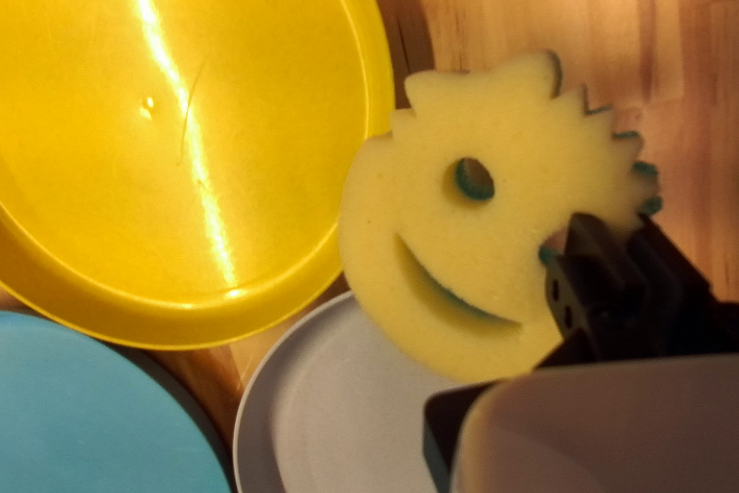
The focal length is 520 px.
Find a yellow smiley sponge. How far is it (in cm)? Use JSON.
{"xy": [499, 159], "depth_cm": 14.7}
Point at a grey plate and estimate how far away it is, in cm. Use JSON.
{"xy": [332, 475], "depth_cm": 31.0}
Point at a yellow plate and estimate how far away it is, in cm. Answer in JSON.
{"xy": [153, 124], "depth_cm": 25.7}
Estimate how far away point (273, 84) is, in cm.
24.3
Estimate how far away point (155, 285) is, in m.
0.285
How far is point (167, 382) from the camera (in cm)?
28.8
